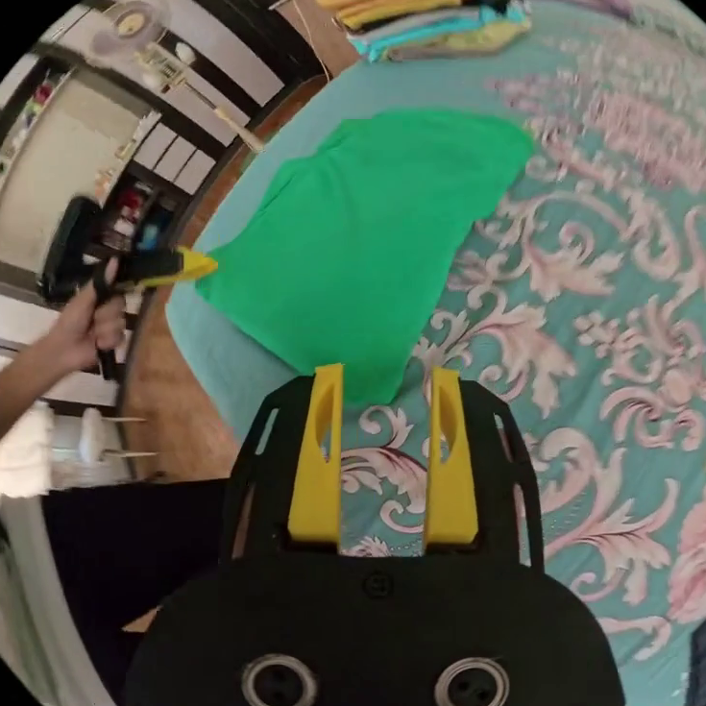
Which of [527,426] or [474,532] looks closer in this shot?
[474,532]

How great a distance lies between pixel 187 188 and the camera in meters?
1.74

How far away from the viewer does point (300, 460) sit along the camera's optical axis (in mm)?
76

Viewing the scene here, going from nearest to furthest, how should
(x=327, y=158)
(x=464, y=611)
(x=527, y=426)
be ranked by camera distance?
(x=464, y=611) < (x=527, y=426) < (x=327, y=158)

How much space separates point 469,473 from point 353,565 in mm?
41

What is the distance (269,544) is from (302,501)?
0.01 m

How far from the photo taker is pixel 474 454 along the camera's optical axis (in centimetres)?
7.2

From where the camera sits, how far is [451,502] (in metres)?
0.06

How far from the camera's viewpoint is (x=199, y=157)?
65.12 inches

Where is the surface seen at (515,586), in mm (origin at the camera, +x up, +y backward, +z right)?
(-47, -35, 32)

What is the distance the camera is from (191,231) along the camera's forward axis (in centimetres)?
194.0

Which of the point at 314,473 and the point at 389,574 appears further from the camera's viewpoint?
the point at 314,473

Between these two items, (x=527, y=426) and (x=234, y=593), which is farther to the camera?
(x=527, y=426)

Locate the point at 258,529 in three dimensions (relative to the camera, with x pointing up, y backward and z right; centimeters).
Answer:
(-4.4, -5.8, -2.5)

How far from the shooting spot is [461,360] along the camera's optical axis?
0.636 ft

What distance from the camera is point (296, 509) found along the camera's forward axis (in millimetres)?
63

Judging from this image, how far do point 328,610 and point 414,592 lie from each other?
0.02 metres

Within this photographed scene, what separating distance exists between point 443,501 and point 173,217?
2.63m

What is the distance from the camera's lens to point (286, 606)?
3.7 centimetres

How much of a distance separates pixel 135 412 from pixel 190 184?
7.082 ft

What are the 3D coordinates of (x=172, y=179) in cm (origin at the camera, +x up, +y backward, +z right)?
(137.0, -162.0, -142.8)

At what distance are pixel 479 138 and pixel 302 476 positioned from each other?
0.33m

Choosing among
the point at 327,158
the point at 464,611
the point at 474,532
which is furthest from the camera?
the point at 327,158
